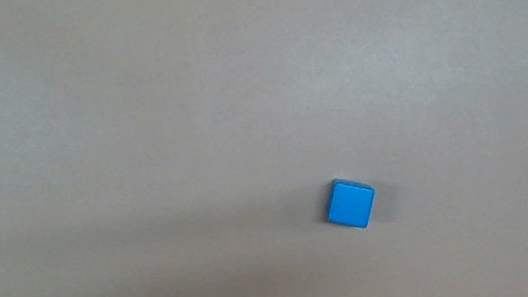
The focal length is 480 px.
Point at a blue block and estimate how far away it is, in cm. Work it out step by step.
Pixel: (352, 199)
Edges: (347, 225), (355, 182)
Apparent span = sqrt((355 - 347)^2 + (225 - 182)^2) = 44 px
Actual span: about 5.4 cm
Depth = focal length * actual span / apparent span = 480 * 5.4 / 44 = 58.9 cm
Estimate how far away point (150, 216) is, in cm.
64.0
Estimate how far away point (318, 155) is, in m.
0.63
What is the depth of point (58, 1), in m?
0.59
